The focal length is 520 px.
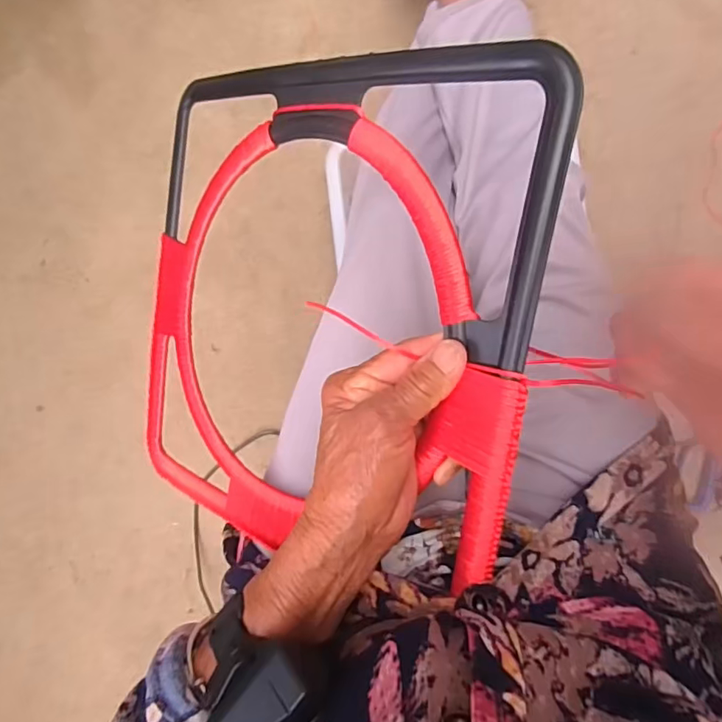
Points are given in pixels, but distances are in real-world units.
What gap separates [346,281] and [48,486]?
65.2 centimetres

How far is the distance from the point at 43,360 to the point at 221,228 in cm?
34.3

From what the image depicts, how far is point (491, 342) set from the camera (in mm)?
266

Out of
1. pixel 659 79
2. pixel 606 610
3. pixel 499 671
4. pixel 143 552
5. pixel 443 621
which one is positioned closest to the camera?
pixel 499 671

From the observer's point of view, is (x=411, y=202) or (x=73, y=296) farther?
(x=73, y=296)

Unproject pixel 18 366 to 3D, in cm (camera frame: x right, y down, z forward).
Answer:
(-52.0, 0.8, 79.5)

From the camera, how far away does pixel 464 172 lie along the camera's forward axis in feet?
1.48

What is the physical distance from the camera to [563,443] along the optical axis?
0.37m

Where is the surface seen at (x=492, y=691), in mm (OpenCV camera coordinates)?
(53, 133, 211)

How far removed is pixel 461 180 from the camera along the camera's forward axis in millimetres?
452

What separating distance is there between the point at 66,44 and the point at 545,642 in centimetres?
94.3

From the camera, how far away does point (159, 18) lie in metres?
0.76

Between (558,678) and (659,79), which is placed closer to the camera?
(558,678)

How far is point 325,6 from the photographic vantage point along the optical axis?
0.74 metres

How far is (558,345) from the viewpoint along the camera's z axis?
38.9 centimetres

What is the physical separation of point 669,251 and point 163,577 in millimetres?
842

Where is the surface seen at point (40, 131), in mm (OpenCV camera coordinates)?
(-471, -338, 771)

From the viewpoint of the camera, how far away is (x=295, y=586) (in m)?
0.26

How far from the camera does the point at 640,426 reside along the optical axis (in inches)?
14.68

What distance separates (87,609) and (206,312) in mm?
498

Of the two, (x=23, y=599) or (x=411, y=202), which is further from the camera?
(x=23, y=599)

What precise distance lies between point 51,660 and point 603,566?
885 mm

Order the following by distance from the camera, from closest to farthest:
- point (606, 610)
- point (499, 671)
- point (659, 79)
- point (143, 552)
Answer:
point (499, 671) < point (606, 610) < point (659, 79) < point (143, 552)
